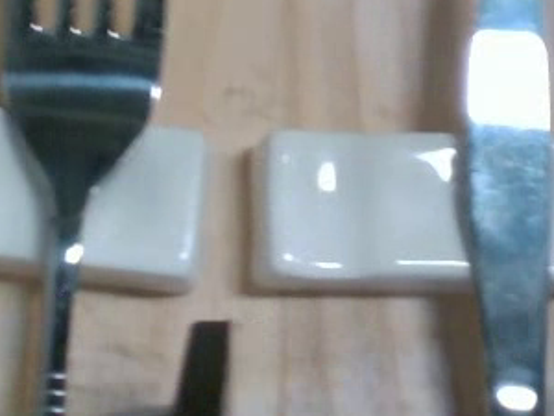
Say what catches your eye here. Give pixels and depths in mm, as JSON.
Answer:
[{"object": "steel knife", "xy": [512, 211], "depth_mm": 235}]

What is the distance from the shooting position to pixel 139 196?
226 mm

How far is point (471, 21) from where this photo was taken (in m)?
0.26

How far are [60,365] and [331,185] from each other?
0.216ft

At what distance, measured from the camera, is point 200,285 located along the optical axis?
241 millimetres

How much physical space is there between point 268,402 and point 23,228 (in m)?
0.06

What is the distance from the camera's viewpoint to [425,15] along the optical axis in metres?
0.26

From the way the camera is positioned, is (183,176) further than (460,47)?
No

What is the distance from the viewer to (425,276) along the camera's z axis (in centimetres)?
23.4

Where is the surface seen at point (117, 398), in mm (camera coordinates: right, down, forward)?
(-33, 40, 234)

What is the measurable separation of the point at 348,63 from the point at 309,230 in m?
0.05

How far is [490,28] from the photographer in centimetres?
25.6

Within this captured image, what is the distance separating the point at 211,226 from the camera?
9.61 inches

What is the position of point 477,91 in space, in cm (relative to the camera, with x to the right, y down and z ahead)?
(4.5, -2.6, 25.0)

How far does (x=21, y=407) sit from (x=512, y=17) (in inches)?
5.47

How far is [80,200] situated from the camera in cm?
22.2
